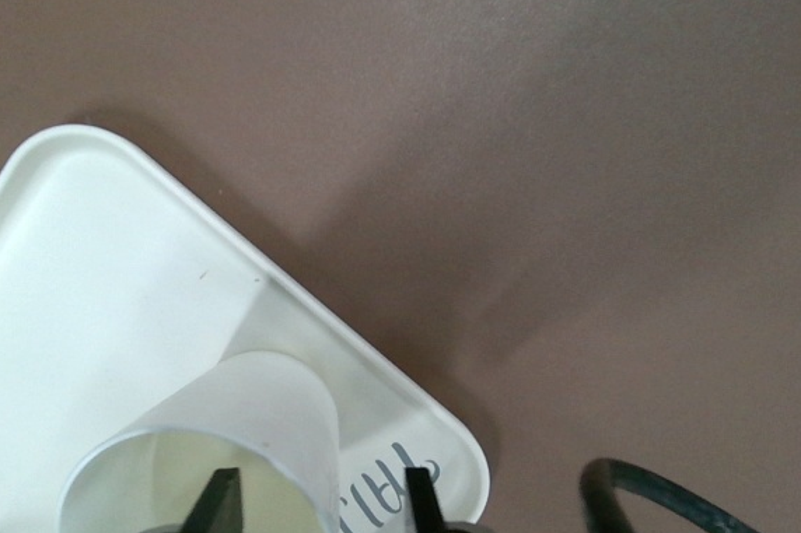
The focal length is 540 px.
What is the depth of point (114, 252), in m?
0.207
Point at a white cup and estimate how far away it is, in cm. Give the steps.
Position in the image: (258, 413)
Endpoints: (65, 490), (336, 490)
Size in the image = 336 - 65 = 271 px
True size ≈ 7.3 cm
Depth = focal length × true size / size in the image = 540 × 7.3 / 271 = 14.5 cm
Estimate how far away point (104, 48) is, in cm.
19.2
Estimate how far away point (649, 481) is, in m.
0.190
